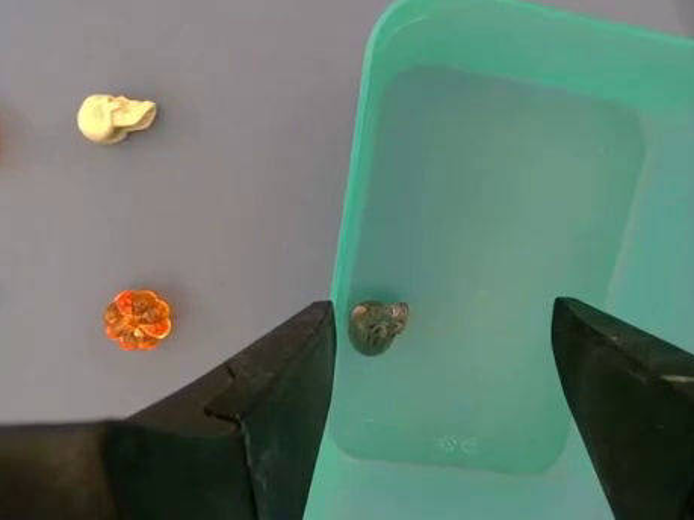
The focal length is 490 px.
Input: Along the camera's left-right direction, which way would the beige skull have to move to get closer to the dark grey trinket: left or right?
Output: right
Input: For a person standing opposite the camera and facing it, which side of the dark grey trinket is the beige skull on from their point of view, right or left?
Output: right
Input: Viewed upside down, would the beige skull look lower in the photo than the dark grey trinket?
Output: yes
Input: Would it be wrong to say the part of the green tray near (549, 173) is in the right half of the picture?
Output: no
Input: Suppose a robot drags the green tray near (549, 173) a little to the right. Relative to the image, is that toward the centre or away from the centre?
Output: away from the centre
